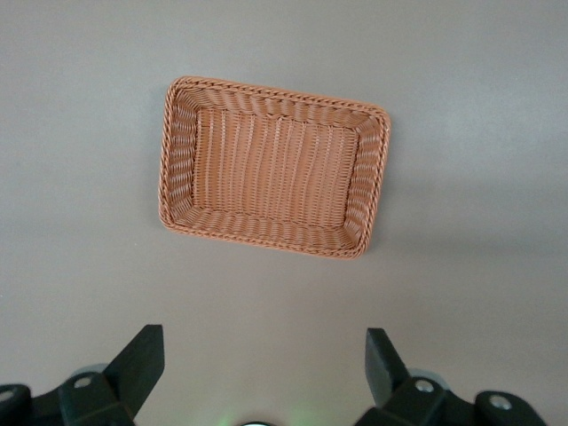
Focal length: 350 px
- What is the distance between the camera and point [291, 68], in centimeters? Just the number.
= 56.4
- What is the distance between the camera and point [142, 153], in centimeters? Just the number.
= 60.0
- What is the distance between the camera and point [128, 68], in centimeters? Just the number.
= 57.2
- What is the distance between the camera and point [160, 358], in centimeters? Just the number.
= 14.9
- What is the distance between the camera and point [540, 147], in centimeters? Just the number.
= 57.8
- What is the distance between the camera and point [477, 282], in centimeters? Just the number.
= 63.0
